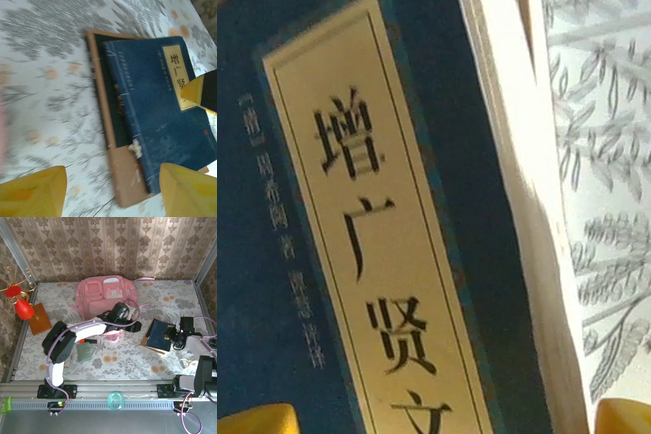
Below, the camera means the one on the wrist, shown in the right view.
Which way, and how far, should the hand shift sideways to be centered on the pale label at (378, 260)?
Left 0.012 metres.
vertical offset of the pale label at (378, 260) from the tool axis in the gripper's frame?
Up 0.031 metres.
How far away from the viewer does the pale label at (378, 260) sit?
Approximately 0.087 metres.
